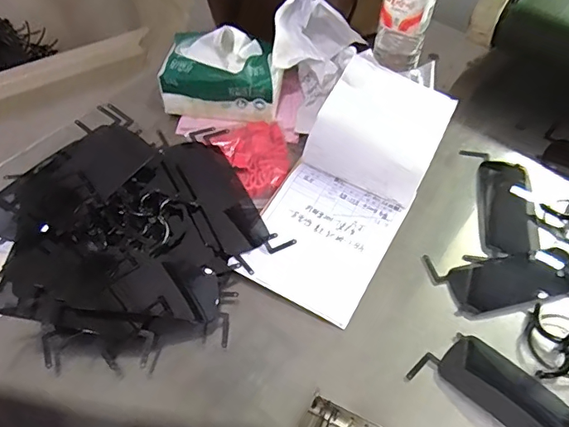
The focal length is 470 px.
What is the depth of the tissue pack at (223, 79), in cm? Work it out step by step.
Endpoints: (157, 76), (272, 76)
True span ≈ 15.7 cm
Span in the image = 272 − 157 = 115 px
Distance = focal length × true span / span in the image = 470 × 15.7 / 115 = 64.2 cm
